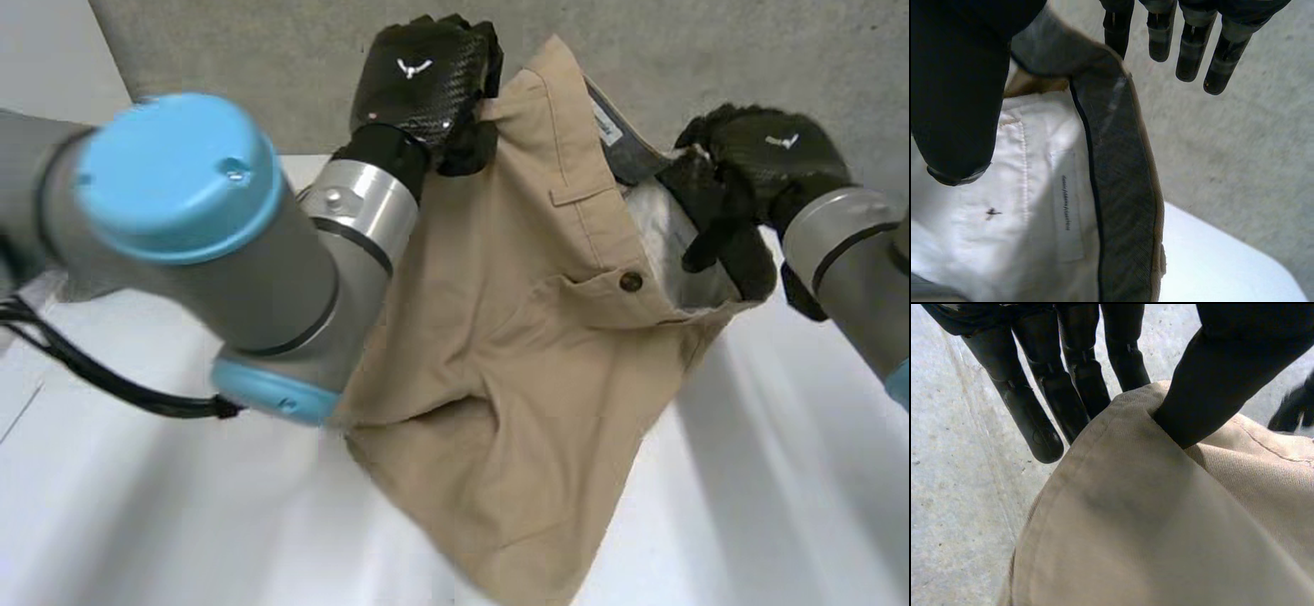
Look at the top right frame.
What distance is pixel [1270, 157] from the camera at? The depth is 0.551 m.
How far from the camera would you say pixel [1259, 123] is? The depth is 0.547 m.
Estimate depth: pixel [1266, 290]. Roughly 0.447 m.
